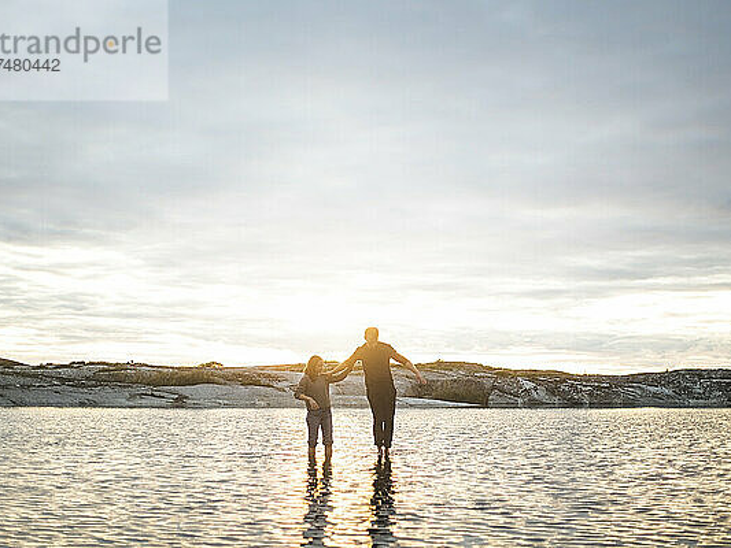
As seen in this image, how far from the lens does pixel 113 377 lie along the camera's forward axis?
231 ft

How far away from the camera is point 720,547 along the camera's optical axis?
11.0 m

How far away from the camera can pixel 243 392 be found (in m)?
60.8

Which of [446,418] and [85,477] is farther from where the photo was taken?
[446,418]

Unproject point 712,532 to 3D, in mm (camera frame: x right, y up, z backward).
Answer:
(4749, -3540, -11998)

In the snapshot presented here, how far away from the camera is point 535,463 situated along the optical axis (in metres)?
20.9

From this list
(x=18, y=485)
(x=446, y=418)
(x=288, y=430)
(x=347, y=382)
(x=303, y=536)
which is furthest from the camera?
(x=347, y=382)

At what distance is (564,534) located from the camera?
11.8 meters

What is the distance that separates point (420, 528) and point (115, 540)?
407 cm

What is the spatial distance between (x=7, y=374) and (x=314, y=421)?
2124 inches

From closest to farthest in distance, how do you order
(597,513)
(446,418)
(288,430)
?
(597,513), (288,430), (446,418)

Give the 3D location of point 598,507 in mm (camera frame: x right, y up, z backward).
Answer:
(3767, -3780, -14179)

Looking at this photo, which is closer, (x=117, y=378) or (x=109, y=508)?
(x=109, y=508)

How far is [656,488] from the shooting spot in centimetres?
1656

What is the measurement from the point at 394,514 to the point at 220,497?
3323 mm

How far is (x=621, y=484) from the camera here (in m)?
17.2

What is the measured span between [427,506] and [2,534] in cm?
634

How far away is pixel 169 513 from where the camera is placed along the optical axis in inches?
528

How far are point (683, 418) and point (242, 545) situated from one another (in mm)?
42948

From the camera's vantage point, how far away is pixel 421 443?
1064 inches

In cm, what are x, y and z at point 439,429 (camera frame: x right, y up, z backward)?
(288, -605, -3413)

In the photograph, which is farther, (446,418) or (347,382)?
(347,382)

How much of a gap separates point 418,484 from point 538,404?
5934 centimetres
